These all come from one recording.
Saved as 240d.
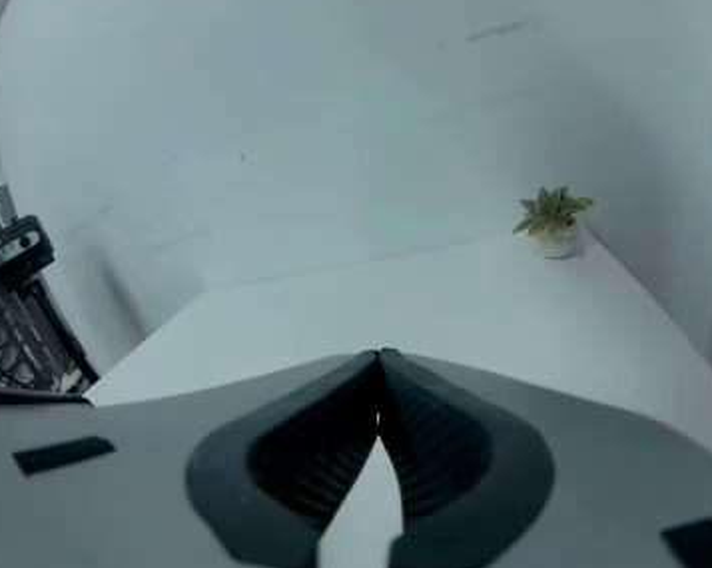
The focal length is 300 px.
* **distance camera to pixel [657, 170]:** 31.0 cm
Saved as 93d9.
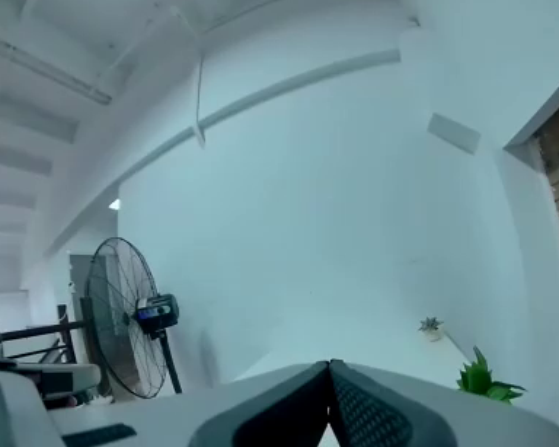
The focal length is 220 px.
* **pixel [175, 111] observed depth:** 149.0 cm
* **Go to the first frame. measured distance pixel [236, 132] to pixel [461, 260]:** 44.2 cm
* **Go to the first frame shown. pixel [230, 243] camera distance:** 61.2 cm
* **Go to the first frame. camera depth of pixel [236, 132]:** 47.7 cm
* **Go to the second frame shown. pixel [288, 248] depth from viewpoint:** 99.7 cm
